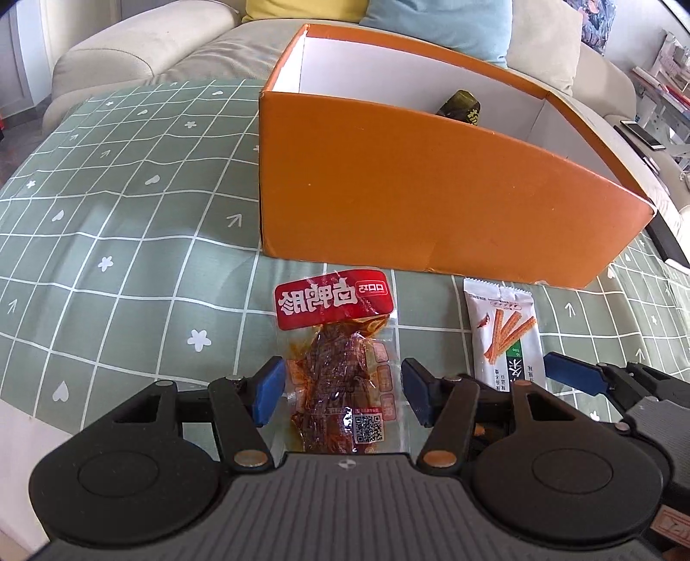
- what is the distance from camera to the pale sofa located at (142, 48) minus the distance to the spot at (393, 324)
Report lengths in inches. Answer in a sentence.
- The gap is 8.0 inches.
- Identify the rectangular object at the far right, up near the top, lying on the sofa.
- A dark smartphone.
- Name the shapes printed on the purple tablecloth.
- It's grey-green, with stars, hearts and arrows.
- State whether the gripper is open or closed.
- Open.
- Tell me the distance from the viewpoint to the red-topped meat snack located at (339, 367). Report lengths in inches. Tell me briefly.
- Estimated at 5.8 inches.
